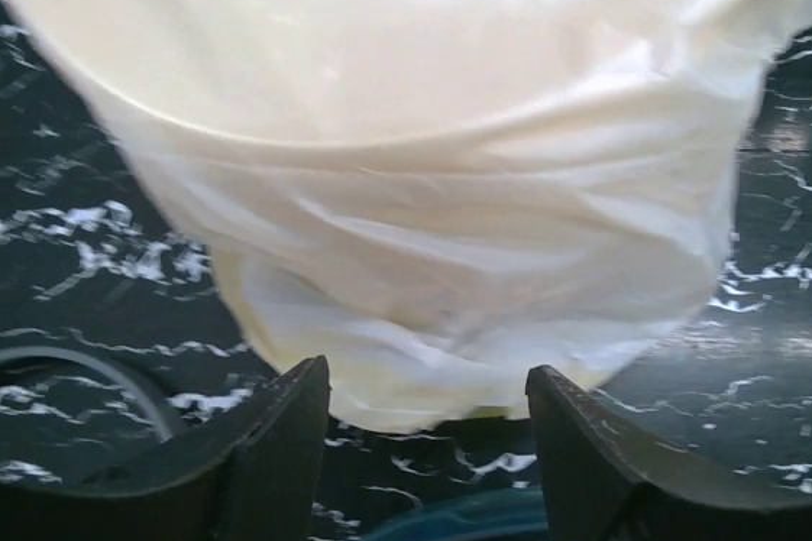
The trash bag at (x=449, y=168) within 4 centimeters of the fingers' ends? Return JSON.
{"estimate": false}

